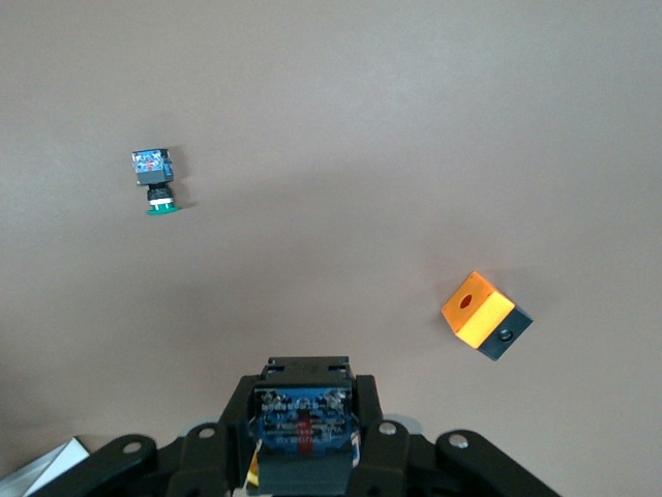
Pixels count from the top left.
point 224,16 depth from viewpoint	45.7 cm
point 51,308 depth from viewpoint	55.8 cm
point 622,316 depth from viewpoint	55.9 cm
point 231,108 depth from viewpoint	48.5 cm
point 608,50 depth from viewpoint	46.5 cm
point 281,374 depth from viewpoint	14.6 cm
